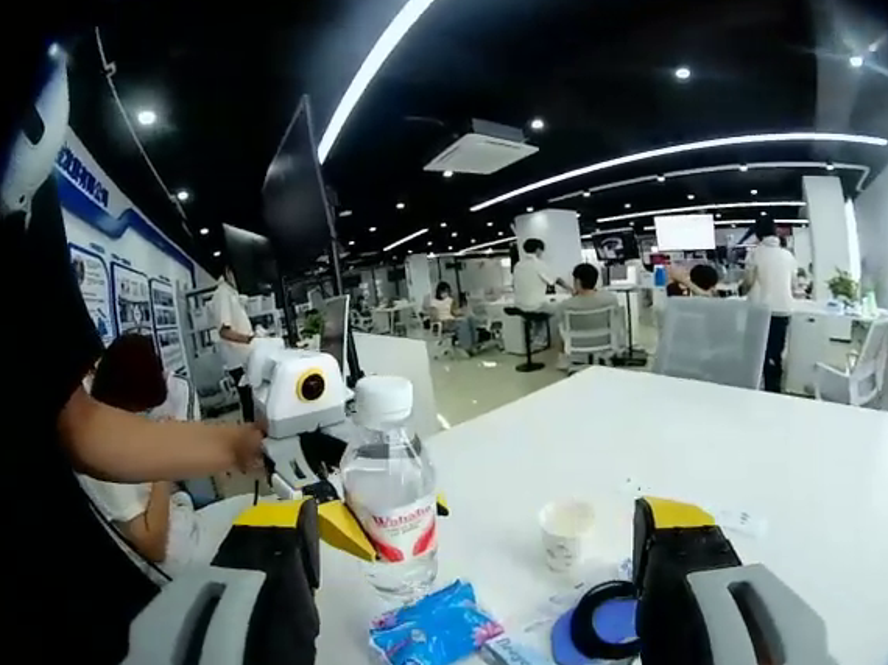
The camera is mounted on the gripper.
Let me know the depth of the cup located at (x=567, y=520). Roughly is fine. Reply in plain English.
Seen from the camera, the cup located at (x=567, y=520) lies at a depth of 37 centimeters.

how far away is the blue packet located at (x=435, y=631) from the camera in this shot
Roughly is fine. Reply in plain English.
From where the picture was taken, the blue packet located at (x=435, y=631) is about 27 centimeters away.

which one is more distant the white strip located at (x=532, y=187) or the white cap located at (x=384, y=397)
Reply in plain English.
Seen from the camera, of the white strip located at (x=532, y=187) and the white cap located at (x=384, y=397) the further one is the white strip.

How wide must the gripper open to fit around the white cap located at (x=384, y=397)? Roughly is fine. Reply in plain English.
The white cap located at (x=384, y=397) has a width of 3 centimeters.

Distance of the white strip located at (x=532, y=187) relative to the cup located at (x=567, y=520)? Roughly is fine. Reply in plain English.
The straight-line distance between the cup located at (x=567, y=520) and the white strip located at (x=532, y=187) is 538 centimeters.

